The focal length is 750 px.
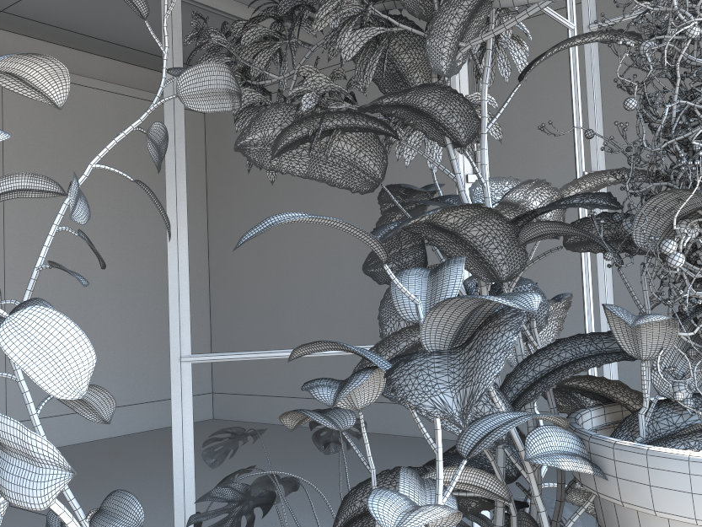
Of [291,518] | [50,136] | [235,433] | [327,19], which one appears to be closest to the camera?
[327,19]

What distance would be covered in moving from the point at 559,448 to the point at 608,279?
1838 mm

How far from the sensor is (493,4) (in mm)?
1302

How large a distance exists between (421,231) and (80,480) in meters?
5.56

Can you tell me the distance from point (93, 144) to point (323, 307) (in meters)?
3.03

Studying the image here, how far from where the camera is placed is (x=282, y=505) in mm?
1839

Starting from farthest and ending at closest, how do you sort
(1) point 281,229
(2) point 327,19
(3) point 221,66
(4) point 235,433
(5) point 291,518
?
1. (1) point 281,229
2. (5) point 291,518
3. (4) point 235,433
4. (2) point 327,19
5. (3) point 221,66

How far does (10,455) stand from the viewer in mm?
554

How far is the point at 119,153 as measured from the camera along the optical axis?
835 centimetres

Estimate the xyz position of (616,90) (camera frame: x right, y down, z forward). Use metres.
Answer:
(2.17, -1.41, 6.07)

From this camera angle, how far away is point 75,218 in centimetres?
98

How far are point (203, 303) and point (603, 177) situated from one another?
7.97 metres

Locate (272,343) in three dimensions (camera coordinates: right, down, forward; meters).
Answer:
(-0.89, 0.91, 8.50)

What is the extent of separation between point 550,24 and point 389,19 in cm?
562

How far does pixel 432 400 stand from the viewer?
0.69 m

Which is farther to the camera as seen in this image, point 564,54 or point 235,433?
point 564,54

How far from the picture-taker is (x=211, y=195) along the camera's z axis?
923 cm

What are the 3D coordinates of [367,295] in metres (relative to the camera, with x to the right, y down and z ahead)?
(0.16, 0.33, 7.66)

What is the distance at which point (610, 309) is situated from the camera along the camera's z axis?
34.3 inches

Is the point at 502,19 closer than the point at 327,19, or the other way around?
the point at 327,19

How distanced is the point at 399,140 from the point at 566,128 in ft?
17.5

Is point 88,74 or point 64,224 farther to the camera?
point 88,74

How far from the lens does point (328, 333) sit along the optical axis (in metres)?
7.98
